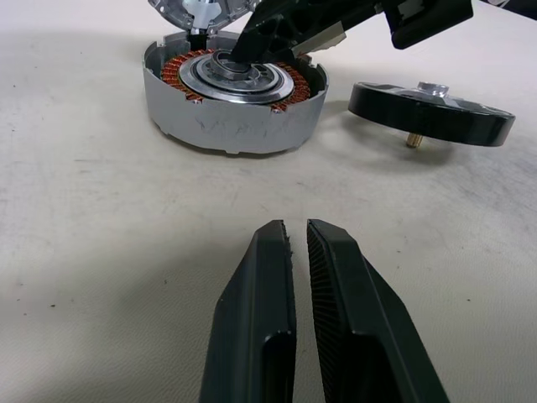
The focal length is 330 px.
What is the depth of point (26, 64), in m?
0.19
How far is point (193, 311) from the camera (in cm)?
9.8
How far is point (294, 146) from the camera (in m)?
0.16
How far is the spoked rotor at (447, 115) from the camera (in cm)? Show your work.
Real size: about 7.6 cm
Endpoints: (356, 115), (512, 115)
Size in pixels = 512 - 356 = 156 px
Distance from the camera = focal length * real size / size in pixels = 330 * 7.6 / 156 = 16.1 cm
